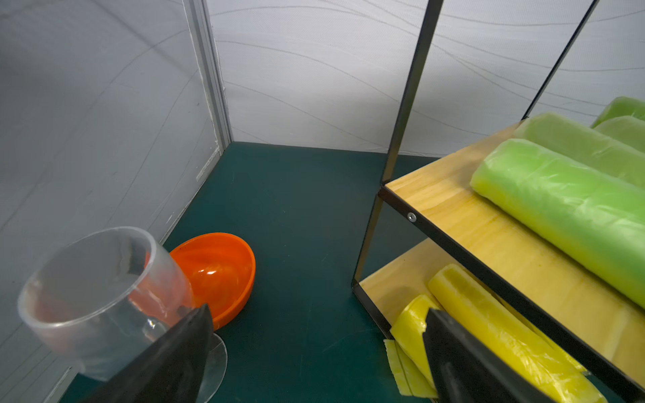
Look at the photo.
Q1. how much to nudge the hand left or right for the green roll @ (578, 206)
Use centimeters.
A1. right: 14.9

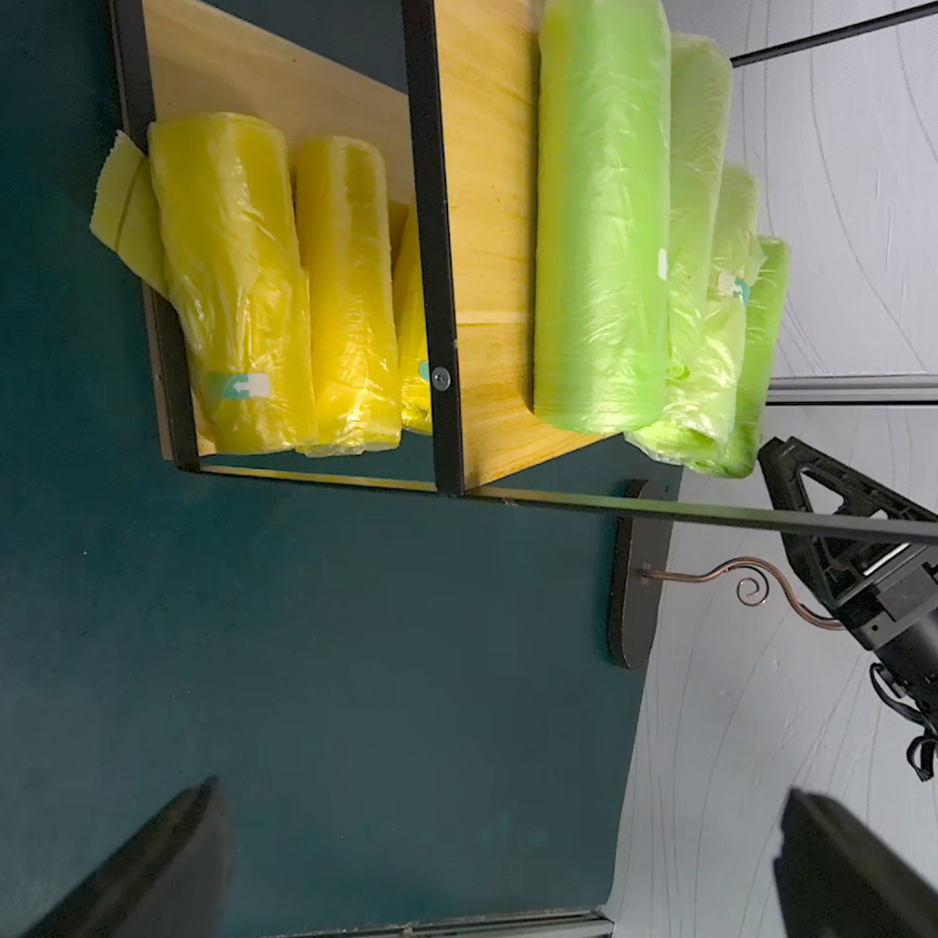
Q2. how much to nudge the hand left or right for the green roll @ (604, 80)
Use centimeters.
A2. right: 3.2

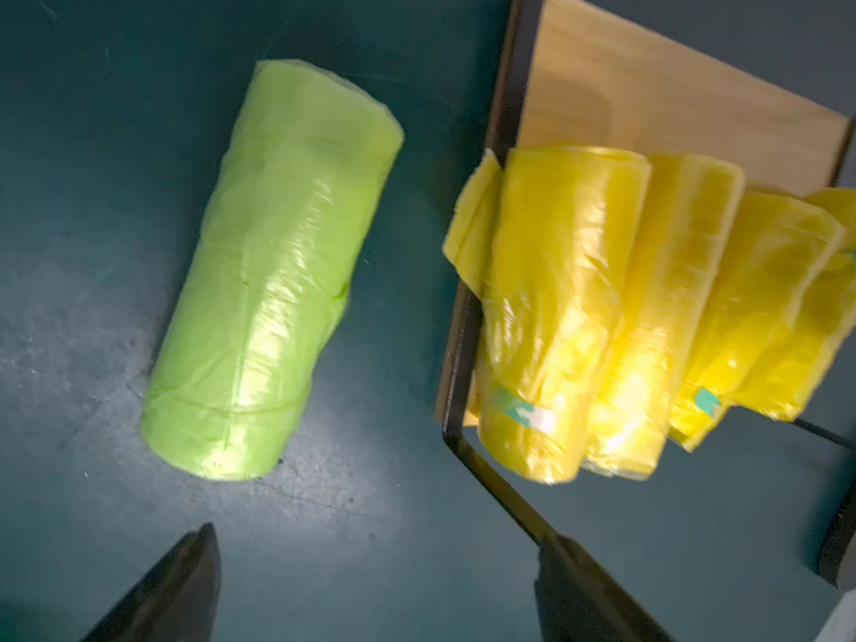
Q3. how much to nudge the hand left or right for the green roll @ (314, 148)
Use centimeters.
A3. left: 2.0

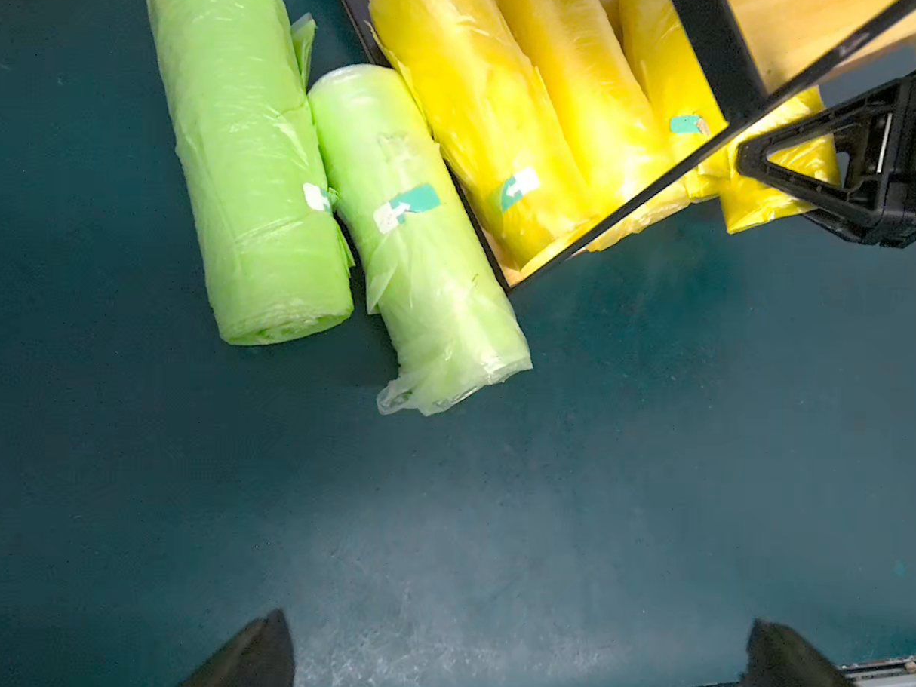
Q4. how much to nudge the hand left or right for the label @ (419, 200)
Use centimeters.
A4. left: 4.2

